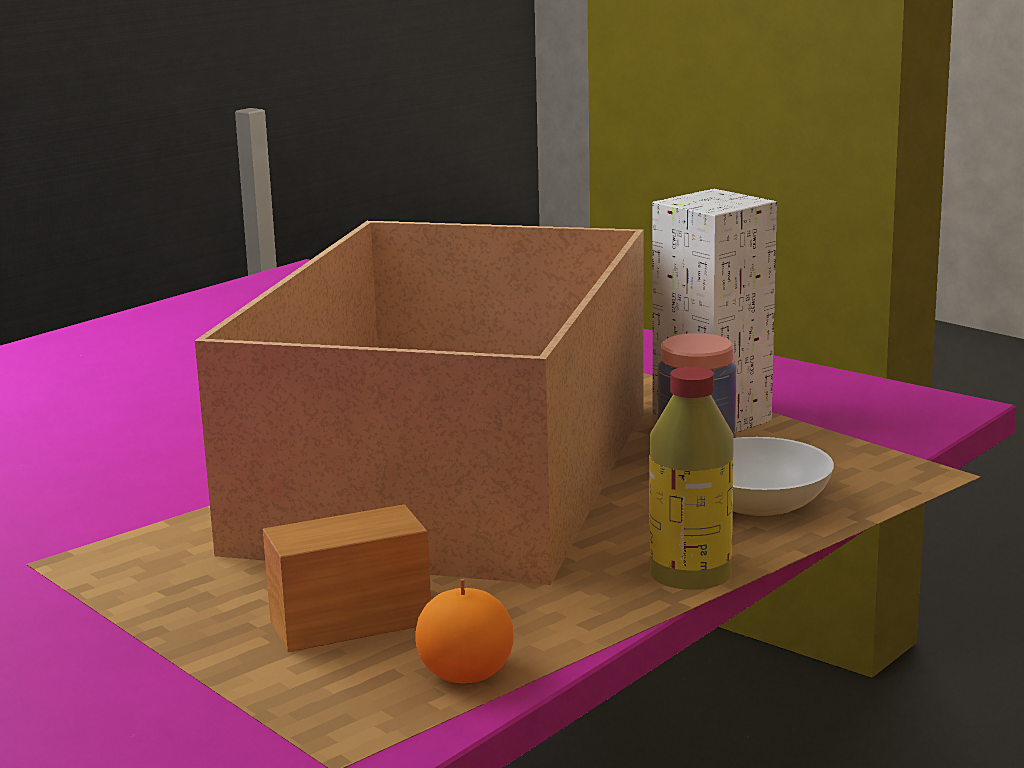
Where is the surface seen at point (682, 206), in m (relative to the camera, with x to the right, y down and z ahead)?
(0.146, -0.152, 1.428)

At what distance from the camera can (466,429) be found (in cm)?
117.1

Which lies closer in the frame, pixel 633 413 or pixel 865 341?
pixel 633 413

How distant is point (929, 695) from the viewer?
103.25 inches

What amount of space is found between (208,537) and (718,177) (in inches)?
59.10

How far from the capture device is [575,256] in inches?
59.26

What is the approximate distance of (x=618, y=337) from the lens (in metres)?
1.399

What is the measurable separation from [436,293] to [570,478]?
0.364 meters

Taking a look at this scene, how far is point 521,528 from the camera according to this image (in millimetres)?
1185

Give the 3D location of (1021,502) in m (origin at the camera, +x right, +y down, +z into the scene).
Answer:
(1.019, 0.237, 3.338)

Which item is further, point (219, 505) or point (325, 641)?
point (219, 505)

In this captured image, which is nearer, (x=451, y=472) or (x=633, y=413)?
(x=451, y=472)

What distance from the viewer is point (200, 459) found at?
145.2cm

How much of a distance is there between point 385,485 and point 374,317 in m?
0.393

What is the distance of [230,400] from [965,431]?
2.150 feet

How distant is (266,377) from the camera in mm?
1198

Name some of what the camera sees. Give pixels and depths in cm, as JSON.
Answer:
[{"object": "block", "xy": [346, 576], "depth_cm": 110.6}, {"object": "box", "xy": [718, 286], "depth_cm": 141.6}]

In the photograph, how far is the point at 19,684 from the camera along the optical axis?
1.077m
